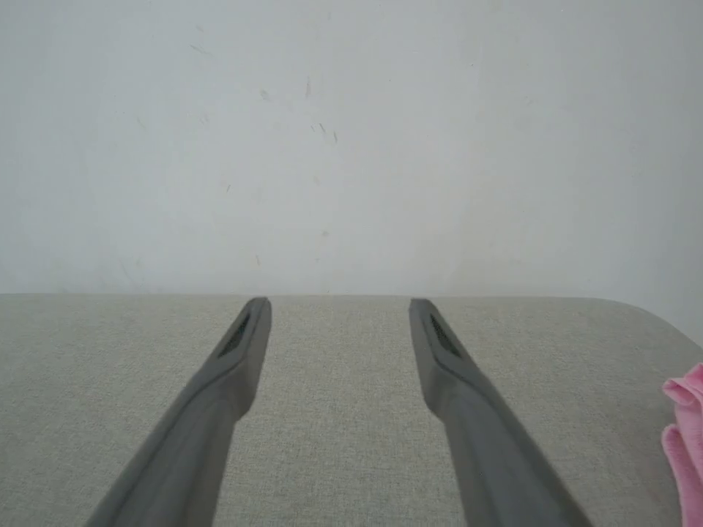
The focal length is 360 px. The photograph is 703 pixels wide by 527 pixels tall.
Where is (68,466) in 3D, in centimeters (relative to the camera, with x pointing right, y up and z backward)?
(-20.1, -14.5, -24.4)

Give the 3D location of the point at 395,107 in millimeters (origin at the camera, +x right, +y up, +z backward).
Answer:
(60, 216, -498)

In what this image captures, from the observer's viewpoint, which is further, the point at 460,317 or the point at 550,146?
the point at 550,146

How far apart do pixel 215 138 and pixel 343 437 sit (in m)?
0.462

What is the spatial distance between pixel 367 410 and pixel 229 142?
0.437m

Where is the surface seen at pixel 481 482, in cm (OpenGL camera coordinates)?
(2.2, -3.8, -6.2)

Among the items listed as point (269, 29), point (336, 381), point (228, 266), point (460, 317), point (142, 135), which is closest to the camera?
point (336, 381)

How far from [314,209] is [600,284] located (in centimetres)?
47.9

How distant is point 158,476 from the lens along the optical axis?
2.22 inches

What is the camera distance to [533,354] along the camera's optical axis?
1.157 feet

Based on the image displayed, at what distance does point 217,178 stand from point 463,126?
0.377m

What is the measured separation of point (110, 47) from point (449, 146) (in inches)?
19.72

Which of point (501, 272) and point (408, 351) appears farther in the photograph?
point (501, 272)

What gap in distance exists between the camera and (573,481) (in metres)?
0.234

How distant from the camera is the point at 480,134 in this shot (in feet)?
1.656

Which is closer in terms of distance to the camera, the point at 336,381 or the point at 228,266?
the point at 336,381

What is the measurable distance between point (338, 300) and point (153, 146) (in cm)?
38.2

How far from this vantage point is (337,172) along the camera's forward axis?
0.545 metres

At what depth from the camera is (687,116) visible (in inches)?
18.53

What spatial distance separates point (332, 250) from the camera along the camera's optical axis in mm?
604

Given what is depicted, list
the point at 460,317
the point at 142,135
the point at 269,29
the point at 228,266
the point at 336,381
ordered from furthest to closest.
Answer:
the point at 228,266, the point at 142,135, the point at 269,29, the point at 460,317, the point at 336,381

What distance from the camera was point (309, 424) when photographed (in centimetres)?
27.6

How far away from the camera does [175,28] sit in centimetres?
47.5
